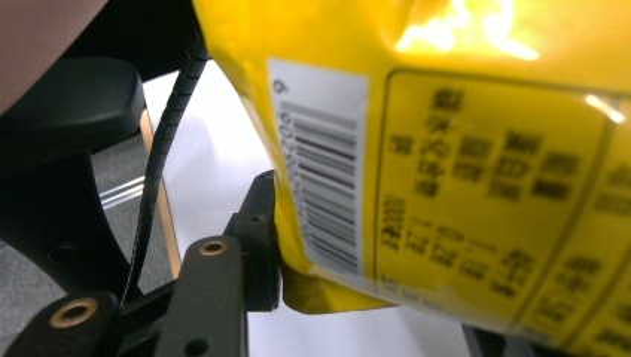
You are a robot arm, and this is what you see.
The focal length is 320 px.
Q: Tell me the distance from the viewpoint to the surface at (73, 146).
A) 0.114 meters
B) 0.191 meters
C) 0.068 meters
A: B
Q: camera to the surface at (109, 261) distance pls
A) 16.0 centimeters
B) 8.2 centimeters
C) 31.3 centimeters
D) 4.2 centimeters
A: C
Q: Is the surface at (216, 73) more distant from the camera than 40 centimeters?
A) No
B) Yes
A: A
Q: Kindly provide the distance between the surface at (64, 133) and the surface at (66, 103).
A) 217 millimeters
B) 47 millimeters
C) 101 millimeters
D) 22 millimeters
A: D
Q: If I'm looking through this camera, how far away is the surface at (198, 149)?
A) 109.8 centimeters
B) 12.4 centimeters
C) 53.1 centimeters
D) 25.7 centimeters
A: D
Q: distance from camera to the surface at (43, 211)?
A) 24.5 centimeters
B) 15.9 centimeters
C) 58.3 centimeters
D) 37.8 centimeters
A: A
